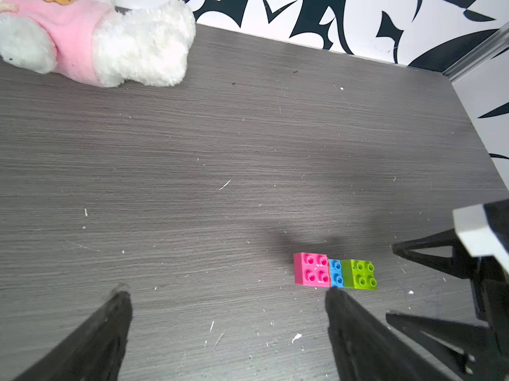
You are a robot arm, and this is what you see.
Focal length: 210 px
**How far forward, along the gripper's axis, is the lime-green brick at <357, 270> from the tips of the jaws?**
roughly 5.0 inches

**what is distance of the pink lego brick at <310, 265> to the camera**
roughly 9.9 inches

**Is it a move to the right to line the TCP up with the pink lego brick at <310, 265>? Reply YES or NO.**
YES

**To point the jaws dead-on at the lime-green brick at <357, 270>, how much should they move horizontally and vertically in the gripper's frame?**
right by 6.4 inches and down by 4.8 inches

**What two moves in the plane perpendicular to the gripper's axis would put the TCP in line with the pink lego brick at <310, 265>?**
right by 3.9 inches and down by 4.2 inches

